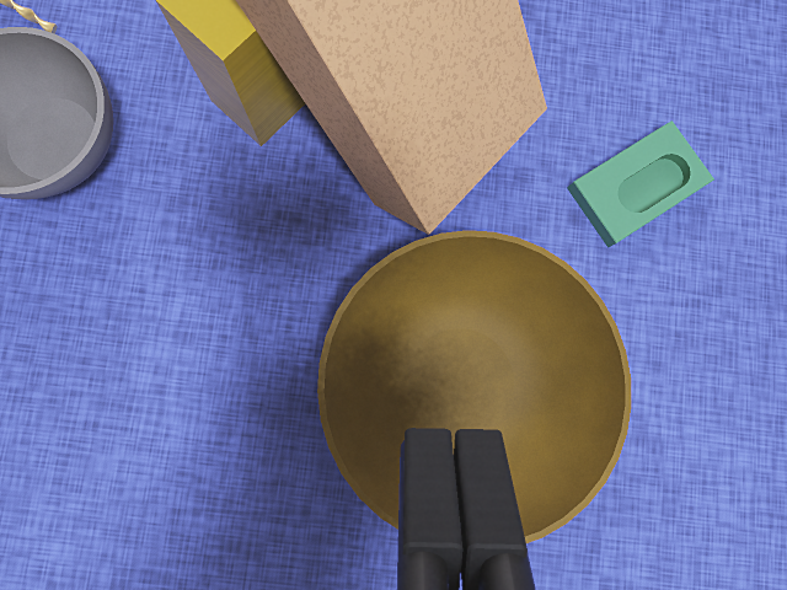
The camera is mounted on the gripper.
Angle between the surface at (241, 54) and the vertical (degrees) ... 0
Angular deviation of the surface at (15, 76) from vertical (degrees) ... 33
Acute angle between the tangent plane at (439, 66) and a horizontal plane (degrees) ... 51
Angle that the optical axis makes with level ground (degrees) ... 81
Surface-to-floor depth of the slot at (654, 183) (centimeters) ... 0.7
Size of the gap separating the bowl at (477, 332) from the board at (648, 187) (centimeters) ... 5.3
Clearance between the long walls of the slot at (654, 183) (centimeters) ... 2.1
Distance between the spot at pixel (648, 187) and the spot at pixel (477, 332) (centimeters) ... 13.1
